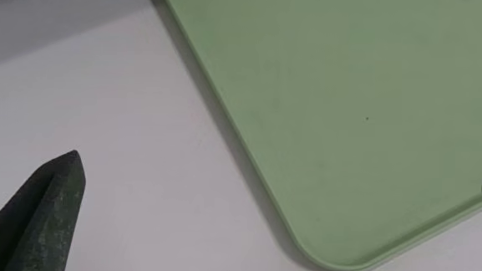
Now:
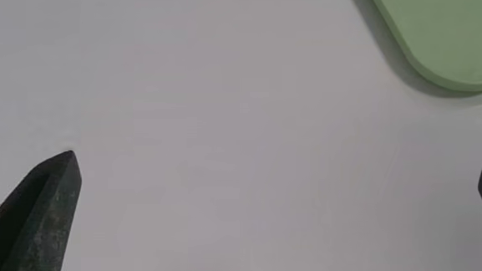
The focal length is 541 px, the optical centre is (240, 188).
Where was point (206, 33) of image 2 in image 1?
[90, 219]
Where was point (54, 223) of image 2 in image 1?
on the gripper
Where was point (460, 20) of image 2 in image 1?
[330, 181]
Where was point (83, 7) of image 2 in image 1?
out of view
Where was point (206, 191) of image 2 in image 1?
out of view
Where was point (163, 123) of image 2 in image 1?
out of view
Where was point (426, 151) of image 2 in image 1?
out of view
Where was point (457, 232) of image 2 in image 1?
out of view
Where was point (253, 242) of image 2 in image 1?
out of view
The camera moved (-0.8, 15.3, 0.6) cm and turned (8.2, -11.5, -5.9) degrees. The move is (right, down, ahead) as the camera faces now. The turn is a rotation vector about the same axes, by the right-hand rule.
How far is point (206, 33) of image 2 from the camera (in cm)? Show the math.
Same point in image 1: (90, 219)
Lens distortion: small
Without the rotation = (90, 219) rotated by (-8.2, 11.5, 5.9) degrees = (194, 286)
Shift in y = 286 - 33 = 253 px
Pixels from centre = 286 - 188 = 98 px
Depth = (focal length * move down - pixels from centre * move ahead) / shift = (541 * 15.3 - 98 * 0.6) / 253 = (8277.3 - 58.8) / 253 = 8218.5 / 253 = 32.5 cm
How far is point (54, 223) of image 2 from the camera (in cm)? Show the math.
Same point in image 1: it moves with the camera, so can't triangulate
Depth by eye ≈ 10.4 cm
